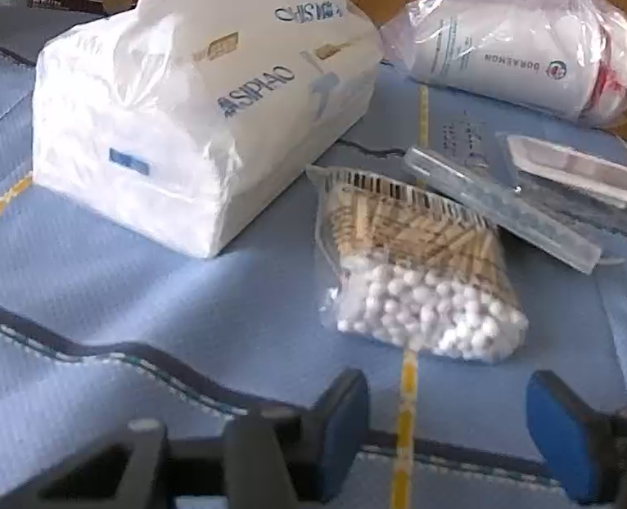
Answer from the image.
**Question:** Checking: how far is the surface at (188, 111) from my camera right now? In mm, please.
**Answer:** 177 millimetres.

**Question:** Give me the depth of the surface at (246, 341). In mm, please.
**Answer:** Roughly 176 millimetres from the viewpoint.

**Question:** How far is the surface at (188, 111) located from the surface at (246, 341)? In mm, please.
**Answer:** Around 70 millimetres, point to point.

